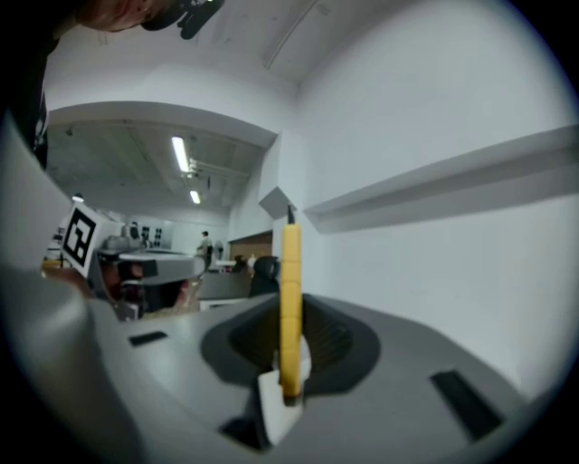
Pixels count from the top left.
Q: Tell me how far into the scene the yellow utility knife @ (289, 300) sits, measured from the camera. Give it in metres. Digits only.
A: 0.10
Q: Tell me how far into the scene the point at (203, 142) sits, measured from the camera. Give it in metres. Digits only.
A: 2.27
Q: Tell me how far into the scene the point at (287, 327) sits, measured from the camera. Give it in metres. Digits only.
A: 0.09
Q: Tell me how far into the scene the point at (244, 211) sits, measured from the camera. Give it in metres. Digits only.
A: 2.89
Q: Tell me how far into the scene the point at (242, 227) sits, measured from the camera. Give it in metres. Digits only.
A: 2.95
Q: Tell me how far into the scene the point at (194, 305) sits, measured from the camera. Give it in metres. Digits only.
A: 2.35
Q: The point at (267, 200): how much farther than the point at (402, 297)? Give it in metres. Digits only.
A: 0.58
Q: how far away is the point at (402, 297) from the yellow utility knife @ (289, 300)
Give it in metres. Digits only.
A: 0.62
